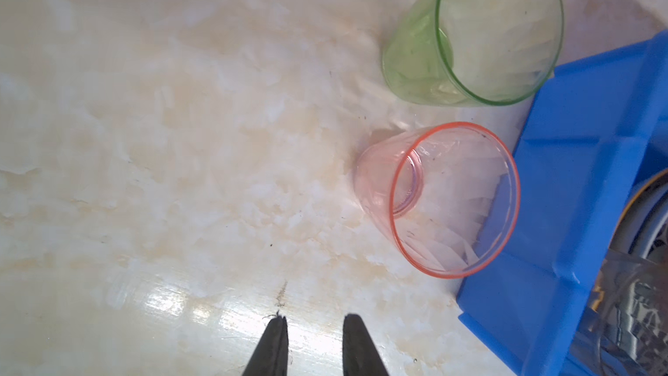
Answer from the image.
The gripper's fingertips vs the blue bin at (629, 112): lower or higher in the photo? lower
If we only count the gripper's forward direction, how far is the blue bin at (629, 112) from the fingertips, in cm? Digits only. 11.5
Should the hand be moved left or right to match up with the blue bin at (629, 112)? right
